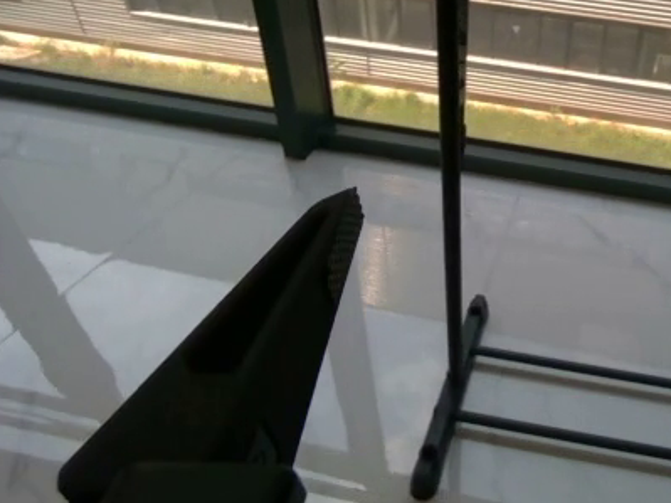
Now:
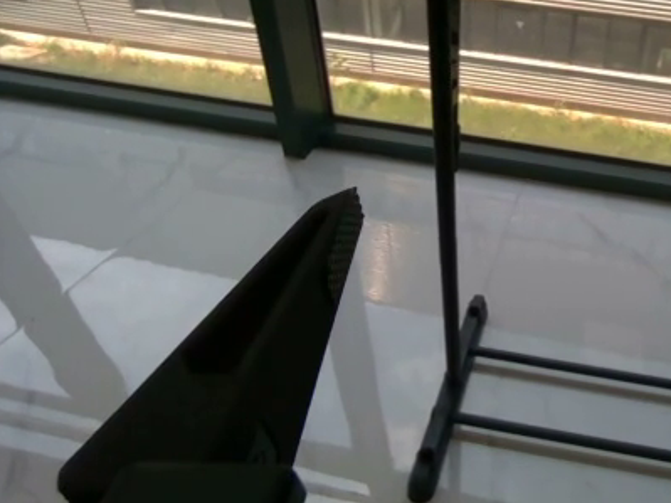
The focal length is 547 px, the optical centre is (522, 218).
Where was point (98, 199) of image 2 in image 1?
[99, 199]
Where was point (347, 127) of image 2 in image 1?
[347, 128]
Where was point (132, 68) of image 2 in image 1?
[126, 69]
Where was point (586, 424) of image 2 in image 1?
[587, 424]
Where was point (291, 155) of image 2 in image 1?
[291, 156]
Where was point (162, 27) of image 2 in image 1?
[156, 29]
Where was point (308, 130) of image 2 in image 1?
[309, 131]
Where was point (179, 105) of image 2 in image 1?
[179, 106]
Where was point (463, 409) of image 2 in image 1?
[465, 407]
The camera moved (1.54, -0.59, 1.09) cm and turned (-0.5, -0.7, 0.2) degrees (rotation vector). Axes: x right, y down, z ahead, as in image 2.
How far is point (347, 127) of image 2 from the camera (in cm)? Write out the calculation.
Match in image 1: (347, 128)
Lens distortion: small
Without the rotation = (347, 128) rotated by (0.5, 0.7, -0.2) degrees = (354, 124)
Shift in x = 354 - 347 = 7 px, too small to triangulate
Depth ≈ 147.8 cm
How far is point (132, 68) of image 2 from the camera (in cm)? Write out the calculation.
Match in image 1: (126, 69)
Lens distortion: small
Without the rotation = (126, 69) rotated by (0.5, 0.7, -0.2) degrees = (135, 67)
Shift in x = 135 - 132 = 3 px, too small to triangulate
Depth ≈ 155.6 cm
